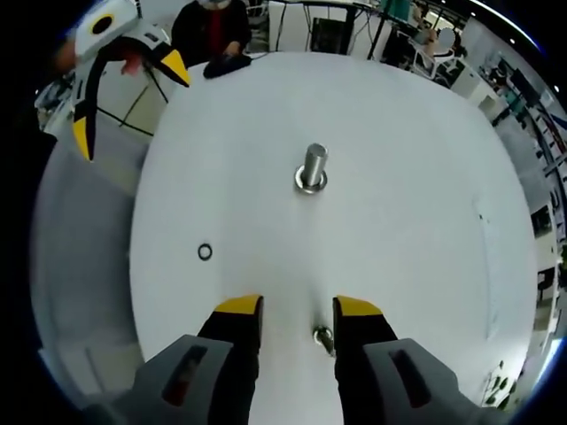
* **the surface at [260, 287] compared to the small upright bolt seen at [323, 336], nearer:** the small upright bolt seen at [323, 336]
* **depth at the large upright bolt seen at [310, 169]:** 173 millimeters
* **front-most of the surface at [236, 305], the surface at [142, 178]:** the surface at [236, 305]
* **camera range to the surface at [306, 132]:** 245 millimeters
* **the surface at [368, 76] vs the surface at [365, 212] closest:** the surface at [365, 212]
